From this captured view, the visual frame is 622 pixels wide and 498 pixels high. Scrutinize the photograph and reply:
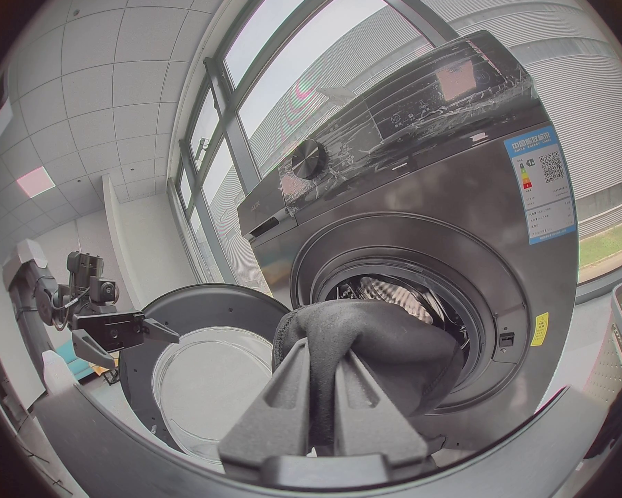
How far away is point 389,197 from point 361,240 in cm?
7.6

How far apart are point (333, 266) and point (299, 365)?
0.247 metres

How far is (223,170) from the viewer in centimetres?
177.8

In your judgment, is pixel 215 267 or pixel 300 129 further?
pixel 215 267

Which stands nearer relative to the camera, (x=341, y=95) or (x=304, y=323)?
(x=304, y=323)

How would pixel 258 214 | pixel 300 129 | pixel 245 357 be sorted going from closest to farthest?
pixel 245 357 → pixel 258 214 → pixel 300 129

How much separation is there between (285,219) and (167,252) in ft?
12.925

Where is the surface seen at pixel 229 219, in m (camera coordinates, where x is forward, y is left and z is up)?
(1.984, 0.961, 0.340)

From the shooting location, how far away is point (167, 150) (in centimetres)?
233.2

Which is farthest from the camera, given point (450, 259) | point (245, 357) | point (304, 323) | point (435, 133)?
point (245, 357)

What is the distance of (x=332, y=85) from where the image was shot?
0.756m

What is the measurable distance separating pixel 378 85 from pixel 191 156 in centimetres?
319.6

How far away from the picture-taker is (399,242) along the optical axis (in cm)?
22.0

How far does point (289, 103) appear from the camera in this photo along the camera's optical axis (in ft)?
3.217

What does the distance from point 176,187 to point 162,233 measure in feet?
3.381

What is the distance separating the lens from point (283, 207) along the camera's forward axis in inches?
12.36

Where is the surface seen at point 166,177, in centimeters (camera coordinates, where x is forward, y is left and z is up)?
(295.8, 301.0, 145.6)

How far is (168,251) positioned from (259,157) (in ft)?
10.231

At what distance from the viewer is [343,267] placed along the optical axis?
29.2 centimetres

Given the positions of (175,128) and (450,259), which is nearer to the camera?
(450,259)

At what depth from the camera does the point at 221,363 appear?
275 millimetres

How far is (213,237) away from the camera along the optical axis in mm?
2312

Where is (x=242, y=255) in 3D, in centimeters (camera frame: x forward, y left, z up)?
(201.6, 80.0, -7.8)
